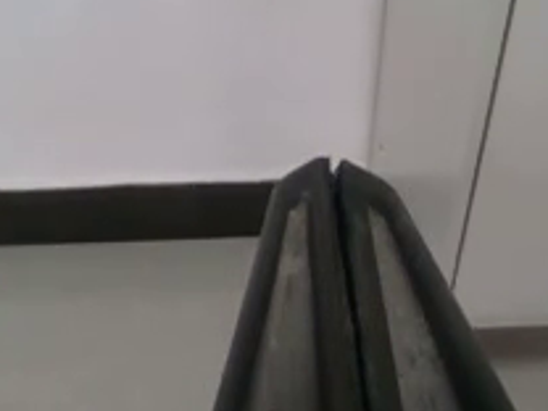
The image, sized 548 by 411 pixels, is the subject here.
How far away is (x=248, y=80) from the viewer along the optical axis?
2.511 ft

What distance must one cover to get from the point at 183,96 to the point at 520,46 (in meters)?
0.362

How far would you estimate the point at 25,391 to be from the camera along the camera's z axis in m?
0.727

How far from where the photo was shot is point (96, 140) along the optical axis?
78.6 centimetres

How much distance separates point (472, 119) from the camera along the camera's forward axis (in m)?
0.514

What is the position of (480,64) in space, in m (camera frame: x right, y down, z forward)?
(0.118, -0.081, 0.496)

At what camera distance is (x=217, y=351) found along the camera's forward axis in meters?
0.764

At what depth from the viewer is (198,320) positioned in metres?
0.787

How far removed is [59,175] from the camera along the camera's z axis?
0.802 meters

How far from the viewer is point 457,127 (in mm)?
535

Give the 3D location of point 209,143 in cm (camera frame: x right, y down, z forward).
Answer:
(-6.1, -5.7, 80.2)

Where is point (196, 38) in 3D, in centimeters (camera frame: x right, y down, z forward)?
(-6.7, -14.2, 73.5)

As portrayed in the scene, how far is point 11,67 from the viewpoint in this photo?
73.2 cm

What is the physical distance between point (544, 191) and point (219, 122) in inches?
13.05
